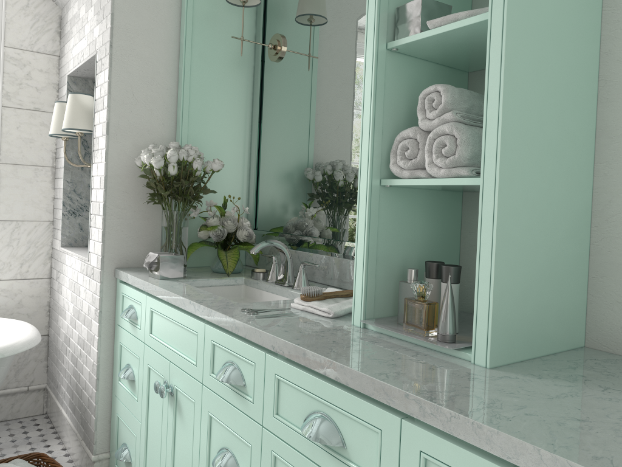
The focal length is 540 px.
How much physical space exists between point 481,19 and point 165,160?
1734 mm

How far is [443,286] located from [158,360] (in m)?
1.27

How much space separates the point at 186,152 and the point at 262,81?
0.73 meters

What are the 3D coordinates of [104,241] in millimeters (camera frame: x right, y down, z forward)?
(-1025, 150, 2675)

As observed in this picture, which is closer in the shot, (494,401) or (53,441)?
(494,401)

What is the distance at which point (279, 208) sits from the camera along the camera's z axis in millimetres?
2831

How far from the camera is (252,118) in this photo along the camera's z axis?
3062mm

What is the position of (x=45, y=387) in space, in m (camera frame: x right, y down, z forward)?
(-1.80, 1.19, 3.64)

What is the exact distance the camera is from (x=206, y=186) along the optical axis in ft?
8.73

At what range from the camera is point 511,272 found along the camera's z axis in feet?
4.27

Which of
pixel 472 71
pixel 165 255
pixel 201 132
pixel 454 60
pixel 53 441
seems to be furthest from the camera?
pixel 53 441

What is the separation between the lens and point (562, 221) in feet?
4.68

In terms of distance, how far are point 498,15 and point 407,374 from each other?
858mm

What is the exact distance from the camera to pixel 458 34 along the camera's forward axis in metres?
1.48

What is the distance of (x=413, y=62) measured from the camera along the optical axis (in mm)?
1713

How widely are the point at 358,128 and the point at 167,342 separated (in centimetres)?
119

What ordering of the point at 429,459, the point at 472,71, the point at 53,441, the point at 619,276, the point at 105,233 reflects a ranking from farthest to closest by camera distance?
the point at 53,441
the point at 105,233
the point at 472,71
the point at 619,276
the point at 429,459

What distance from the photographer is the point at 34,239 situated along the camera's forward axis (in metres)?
3.58

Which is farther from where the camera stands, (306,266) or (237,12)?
(237,12)

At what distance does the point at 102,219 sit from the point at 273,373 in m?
1.55

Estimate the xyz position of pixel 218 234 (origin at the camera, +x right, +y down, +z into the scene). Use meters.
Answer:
(-0.45, 0.12, 2.63)

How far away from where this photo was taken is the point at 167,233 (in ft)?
8.50

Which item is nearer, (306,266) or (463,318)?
(463,318)
